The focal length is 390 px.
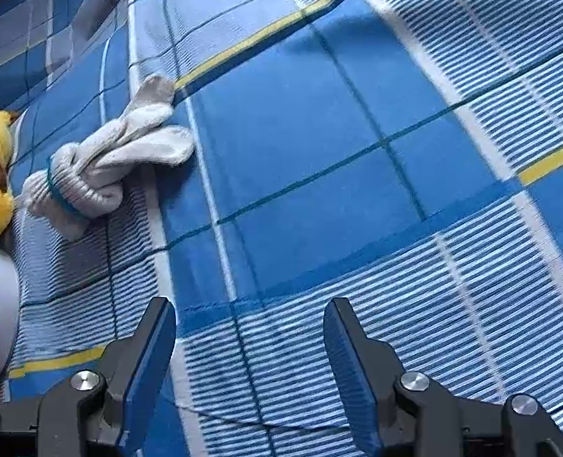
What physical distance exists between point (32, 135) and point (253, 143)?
247mm

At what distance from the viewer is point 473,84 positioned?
16.0 cm

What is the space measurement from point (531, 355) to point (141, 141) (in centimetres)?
21.8

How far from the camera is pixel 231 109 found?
215mm

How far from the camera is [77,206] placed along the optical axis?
20.3 cm

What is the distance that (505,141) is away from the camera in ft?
0.484

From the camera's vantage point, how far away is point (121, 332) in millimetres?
195

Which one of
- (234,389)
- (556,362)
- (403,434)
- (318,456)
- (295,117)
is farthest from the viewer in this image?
(295,117)

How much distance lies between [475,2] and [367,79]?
7.9 cm

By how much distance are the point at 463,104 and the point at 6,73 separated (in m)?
0.564

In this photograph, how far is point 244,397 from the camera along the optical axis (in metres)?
0.158

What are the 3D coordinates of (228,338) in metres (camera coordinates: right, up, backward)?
(-0.023, -0.051, -0.171)

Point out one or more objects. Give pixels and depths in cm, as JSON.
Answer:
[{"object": "blue checked cover", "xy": [384, 140], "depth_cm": 17.2}]

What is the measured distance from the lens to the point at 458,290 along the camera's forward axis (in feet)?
0.456

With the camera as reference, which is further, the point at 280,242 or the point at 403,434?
the point at 280,242

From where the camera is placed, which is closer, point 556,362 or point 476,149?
point 556,362

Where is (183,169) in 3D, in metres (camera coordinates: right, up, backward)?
(-0.056, 0.034, -0.215)

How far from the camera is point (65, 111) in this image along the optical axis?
0.293m
